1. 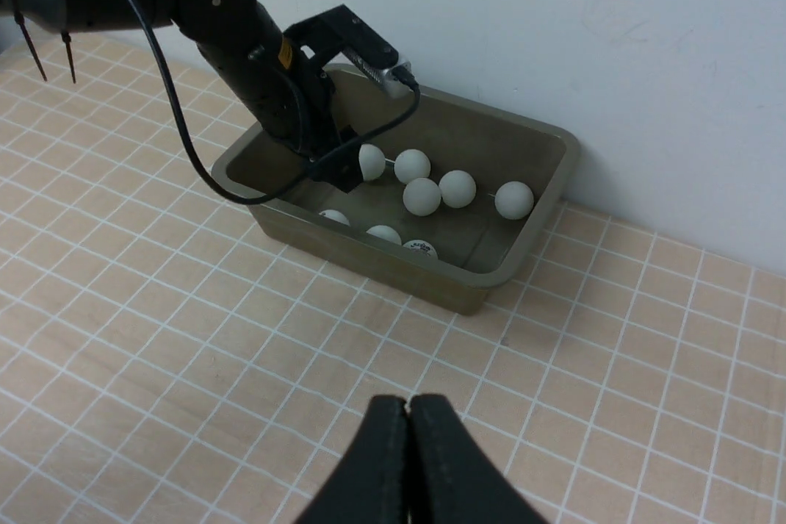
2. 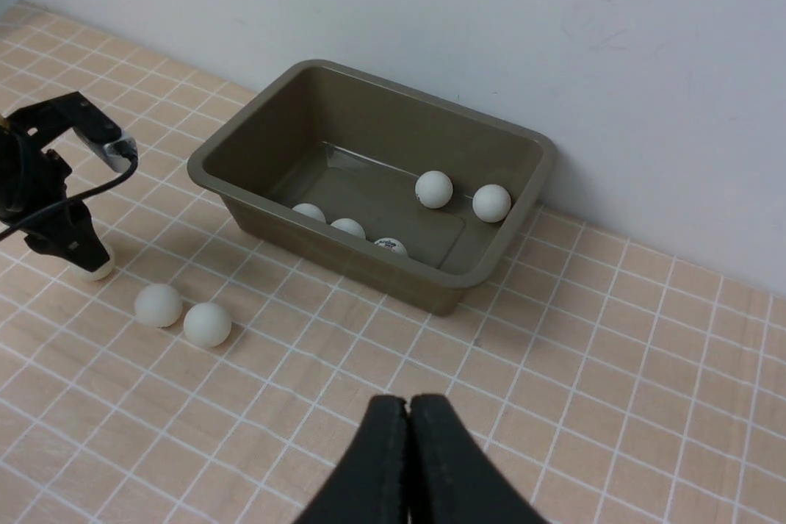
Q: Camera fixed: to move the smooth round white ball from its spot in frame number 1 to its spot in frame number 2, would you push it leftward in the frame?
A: Yes.
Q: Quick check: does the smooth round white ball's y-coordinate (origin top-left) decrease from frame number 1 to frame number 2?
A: No.
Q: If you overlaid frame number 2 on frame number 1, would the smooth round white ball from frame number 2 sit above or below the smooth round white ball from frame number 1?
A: Below.
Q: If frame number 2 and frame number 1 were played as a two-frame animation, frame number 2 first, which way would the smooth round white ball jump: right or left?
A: Right.
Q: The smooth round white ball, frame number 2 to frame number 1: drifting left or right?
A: Right.
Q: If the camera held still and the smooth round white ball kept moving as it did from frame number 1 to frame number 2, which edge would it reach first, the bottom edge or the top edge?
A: The bottom edge.
